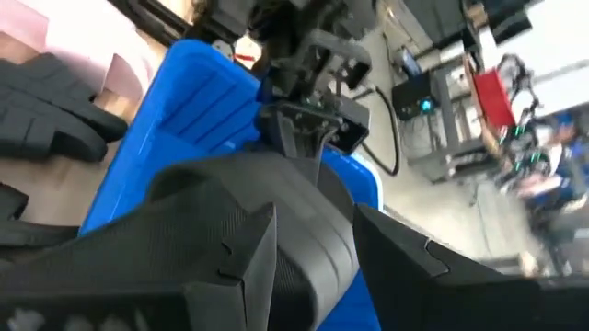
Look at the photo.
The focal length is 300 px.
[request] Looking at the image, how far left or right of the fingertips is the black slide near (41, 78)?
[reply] Looks like 30.4 cm left.
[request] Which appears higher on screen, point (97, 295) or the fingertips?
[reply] The fingertips are higher in the photo.
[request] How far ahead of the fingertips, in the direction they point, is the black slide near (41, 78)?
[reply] 26.4 cm or so.
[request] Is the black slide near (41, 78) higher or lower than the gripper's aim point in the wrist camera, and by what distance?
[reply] That's 2.8 cm up, gripper frame.
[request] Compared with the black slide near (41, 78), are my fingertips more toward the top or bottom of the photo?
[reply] The fingertips are nearer the bottom of the photo than the black slide near (41, 78).
